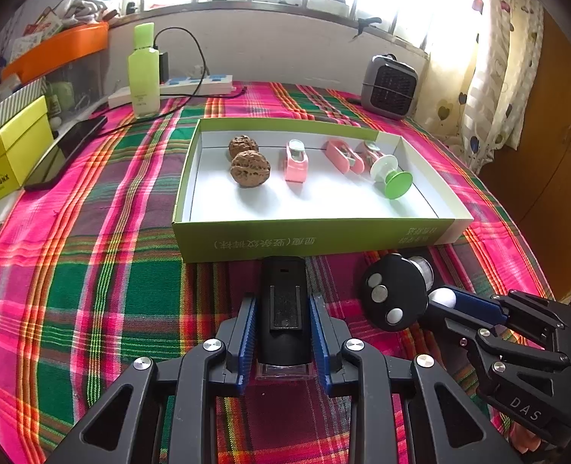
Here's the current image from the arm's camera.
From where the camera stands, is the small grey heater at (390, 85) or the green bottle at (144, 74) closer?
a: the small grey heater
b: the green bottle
b
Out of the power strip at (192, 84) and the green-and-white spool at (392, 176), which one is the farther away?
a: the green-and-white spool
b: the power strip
b
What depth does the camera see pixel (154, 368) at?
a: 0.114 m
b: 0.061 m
b
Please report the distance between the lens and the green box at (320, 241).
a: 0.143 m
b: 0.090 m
a
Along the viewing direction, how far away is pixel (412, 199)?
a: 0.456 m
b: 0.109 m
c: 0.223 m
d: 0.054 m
c
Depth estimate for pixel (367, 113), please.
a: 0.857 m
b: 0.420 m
b
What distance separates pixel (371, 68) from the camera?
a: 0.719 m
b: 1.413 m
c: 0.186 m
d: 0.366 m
d
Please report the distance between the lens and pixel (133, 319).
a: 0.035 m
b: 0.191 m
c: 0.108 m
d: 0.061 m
c
